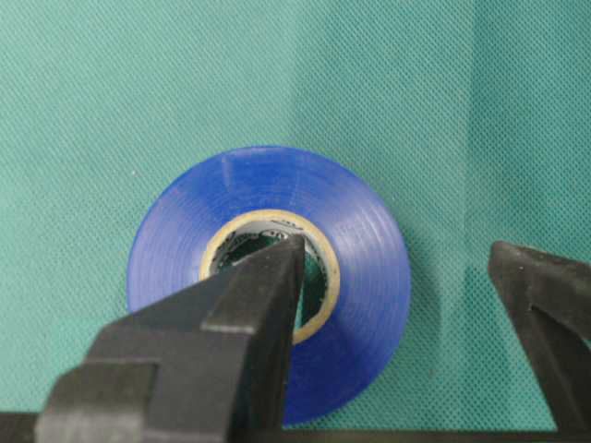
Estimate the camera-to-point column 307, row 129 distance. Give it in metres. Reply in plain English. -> Close to 0.181 metres.
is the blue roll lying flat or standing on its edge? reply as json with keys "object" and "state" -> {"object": "blue roll", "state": "lying flat"}
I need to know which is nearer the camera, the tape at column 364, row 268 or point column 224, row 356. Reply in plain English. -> Pretty sure it's point column 224, row 356.
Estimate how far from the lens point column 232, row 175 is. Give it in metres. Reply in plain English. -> Depth: 0.153 metres.
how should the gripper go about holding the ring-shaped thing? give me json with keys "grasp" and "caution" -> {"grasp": "put one finger in the centre hole and the other outside the rim, then close on the ring", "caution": "squeeze gently so the core doesn't get crushed"}
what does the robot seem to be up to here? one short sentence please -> it seems to be lining up its gripper to pick up the roll of tape.
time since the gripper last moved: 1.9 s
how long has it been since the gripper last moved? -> 1.9 seconds
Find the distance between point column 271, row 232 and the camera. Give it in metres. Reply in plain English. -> It's about 0.170 metres away.
